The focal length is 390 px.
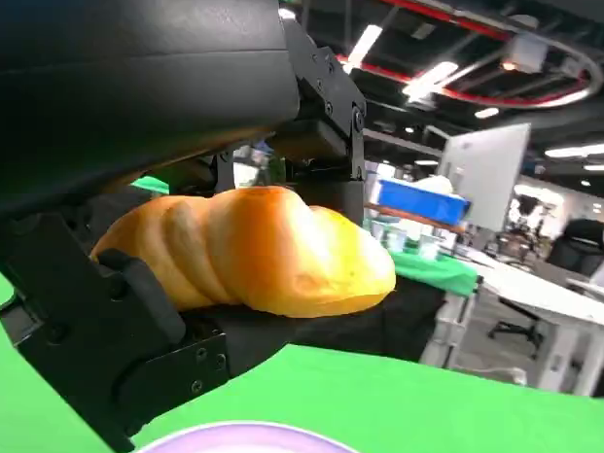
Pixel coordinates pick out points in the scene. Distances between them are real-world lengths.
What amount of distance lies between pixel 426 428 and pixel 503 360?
2515mm

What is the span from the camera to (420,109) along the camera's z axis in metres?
5.446

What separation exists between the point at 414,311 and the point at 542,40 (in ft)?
12.693

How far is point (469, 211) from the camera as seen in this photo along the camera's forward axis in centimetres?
133.0

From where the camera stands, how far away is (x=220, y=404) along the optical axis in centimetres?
32.3

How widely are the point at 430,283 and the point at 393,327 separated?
140 millimetres

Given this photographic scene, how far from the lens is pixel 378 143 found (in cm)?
529.0

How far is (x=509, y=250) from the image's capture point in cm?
450.3

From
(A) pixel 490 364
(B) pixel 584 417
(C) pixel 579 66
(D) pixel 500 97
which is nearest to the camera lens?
(B) pixel 584 417

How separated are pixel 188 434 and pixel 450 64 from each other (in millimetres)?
5382

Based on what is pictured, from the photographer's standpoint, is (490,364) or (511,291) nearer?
(511,291)

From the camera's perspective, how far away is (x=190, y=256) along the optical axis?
10.7cm

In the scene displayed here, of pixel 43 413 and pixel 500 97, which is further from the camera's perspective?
pixel 500 97

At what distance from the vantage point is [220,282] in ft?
0.354

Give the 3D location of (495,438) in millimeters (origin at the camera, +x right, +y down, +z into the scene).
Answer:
(190, 210, 370)

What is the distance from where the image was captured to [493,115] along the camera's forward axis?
539.8 centimetres

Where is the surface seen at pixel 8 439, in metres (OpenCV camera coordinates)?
(-0.179, 0.131, 0.234)

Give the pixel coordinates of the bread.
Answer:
[258,249]
